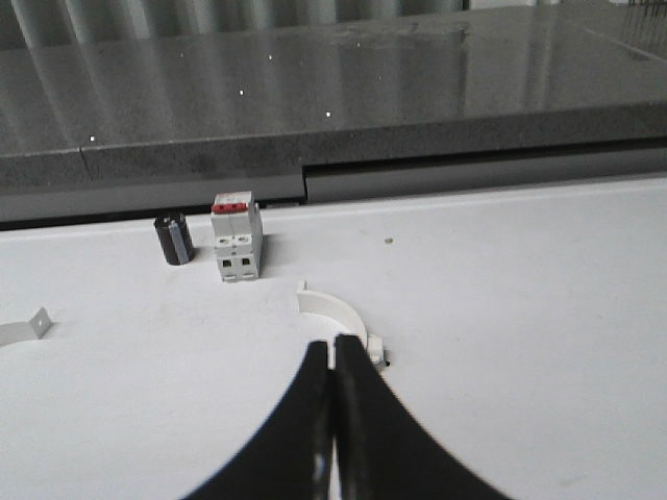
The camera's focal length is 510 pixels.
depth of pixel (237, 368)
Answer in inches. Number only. 15.6
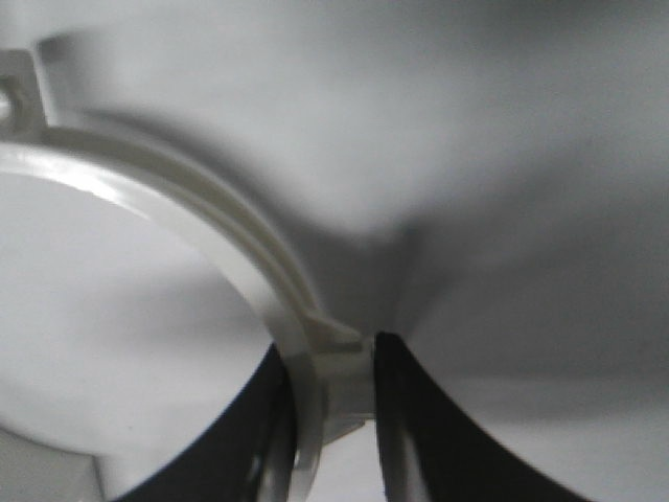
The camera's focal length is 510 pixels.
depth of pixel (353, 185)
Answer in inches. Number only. 4.6
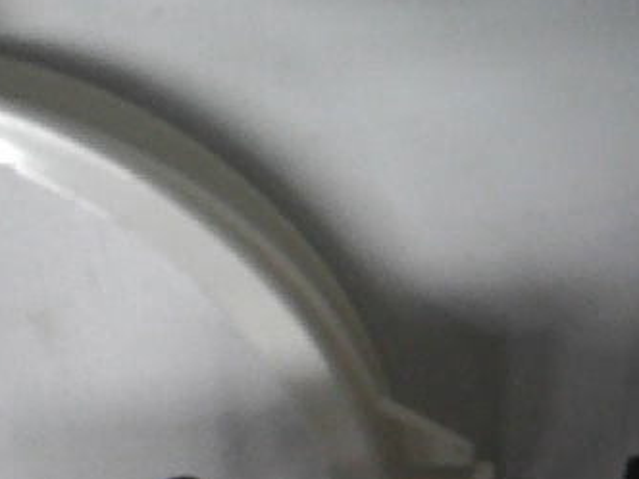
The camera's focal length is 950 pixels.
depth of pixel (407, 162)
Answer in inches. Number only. 4.7
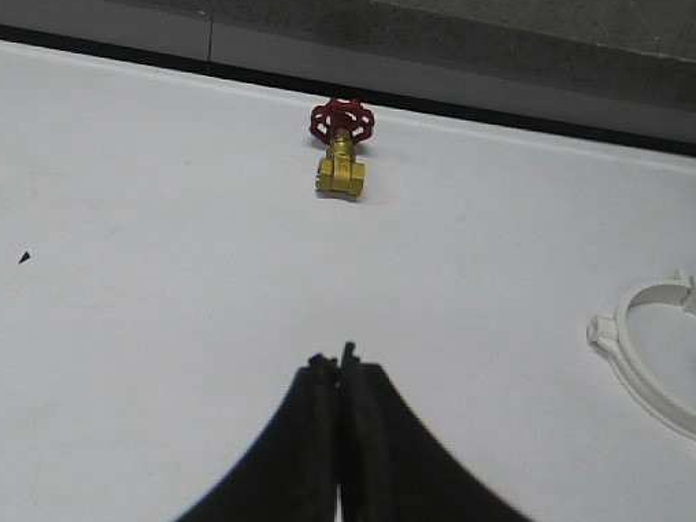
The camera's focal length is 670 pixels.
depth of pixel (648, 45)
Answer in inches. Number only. 22.2
